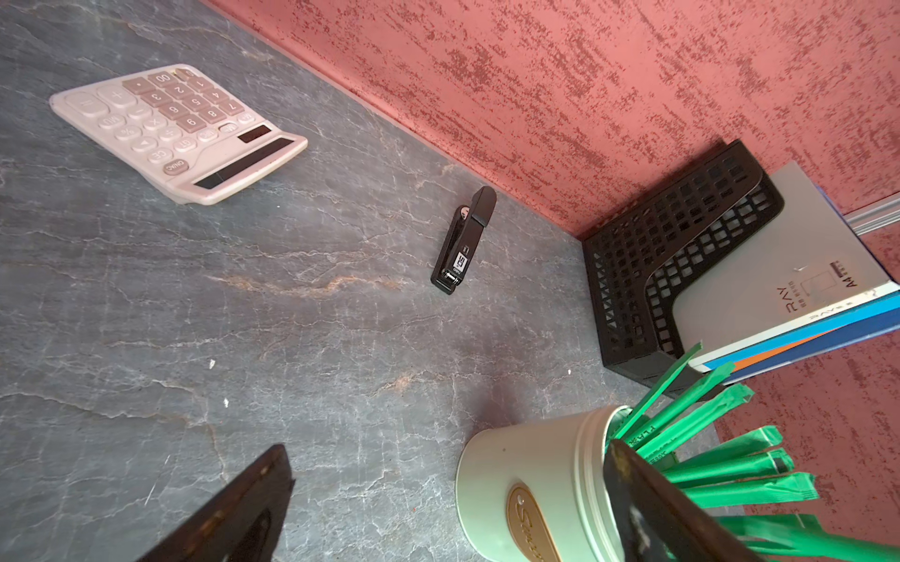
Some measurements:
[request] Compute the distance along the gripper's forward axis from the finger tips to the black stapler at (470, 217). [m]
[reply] 0.330
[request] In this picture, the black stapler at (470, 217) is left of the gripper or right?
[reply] right
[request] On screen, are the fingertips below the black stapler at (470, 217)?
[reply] yes
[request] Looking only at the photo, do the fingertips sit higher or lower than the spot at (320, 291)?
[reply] lower
